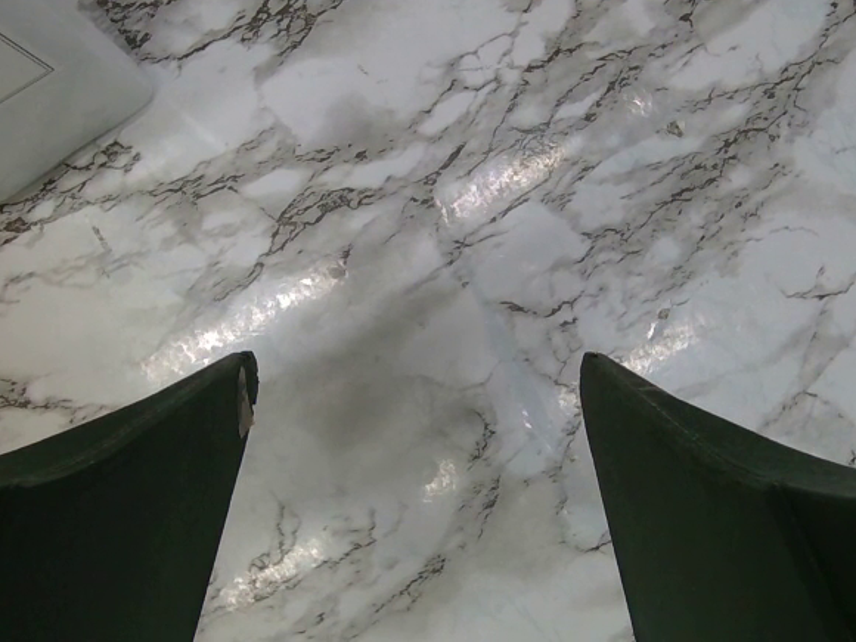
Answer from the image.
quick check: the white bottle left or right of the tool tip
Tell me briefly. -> Going by the photo, left.
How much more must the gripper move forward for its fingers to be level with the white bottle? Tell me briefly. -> 0.063 m in the pointing direction.
